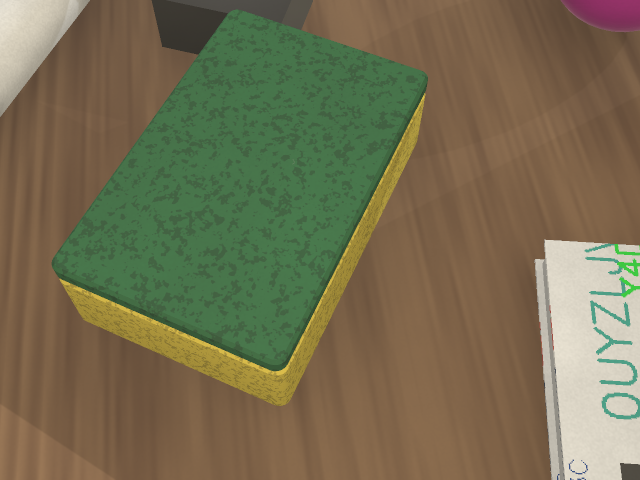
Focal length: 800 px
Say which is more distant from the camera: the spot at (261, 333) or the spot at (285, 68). the spot at (285, 68)
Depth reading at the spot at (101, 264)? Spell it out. twenty centimetres
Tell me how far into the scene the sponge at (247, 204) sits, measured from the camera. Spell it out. twenty-one centimetres
